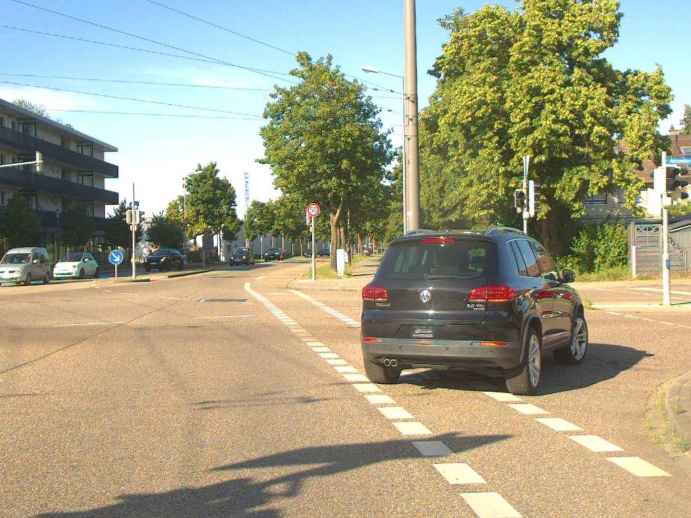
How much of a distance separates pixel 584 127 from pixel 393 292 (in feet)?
76.9

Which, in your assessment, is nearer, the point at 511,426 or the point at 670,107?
the point at 511,426

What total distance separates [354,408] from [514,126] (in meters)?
24.1

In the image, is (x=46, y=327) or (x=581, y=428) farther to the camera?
(x=46, y=327)

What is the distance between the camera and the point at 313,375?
32.3 ft

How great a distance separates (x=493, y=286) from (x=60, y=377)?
5057 mm

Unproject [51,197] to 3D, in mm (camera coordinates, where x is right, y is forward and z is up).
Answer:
(-27583, 78929, 5504)

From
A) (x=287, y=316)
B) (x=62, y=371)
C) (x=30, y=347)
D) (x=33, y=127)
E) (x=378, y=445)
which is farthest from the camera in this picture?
(x=33, y=127)

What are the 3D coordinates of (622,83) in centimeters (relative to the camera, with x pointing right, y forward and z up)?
(1025, 3175, 620)

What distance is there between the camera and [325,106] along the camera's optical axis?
47.3 metres

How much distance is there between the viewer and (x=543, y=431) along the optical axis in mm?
7083

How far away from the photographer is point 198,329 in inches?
600

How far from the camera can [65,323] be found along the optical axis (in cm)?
1619

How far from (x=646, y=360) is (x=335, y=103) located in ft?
126

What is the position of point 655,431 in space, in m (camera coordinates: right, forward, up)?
(2.53, 7.03, -1.34)

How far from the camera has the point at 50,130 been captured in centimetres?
7870

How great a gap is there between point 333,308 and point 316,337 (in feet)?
19.5

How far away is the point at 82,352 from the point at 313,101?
38834 mm

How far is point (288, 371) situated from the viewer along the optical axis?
33.2 ft

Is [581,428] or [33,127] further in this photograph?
[33,127]

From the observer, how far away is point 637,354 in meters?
12.0

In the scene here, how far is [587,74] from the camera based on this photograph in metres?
31.2

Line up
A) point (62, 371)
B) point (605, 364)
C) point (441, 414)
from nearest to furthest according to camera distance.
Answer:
1. point (441, 414)
2. point (62, 371)
3. point (605, 364)
